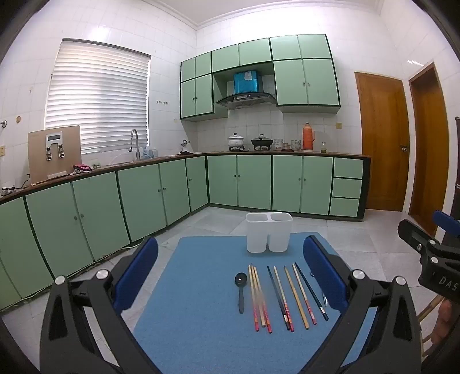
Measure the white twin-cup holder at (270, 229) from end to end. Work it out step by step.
Actual size ~ 12.8 cm
Endpoints: (269, 212), (269, 250)
Size in the image = 250 - 212 = 38 px
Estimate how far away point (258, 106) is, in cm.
244.8
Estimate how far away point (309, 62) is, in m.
1.57
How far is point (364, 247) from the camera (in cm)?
119.2
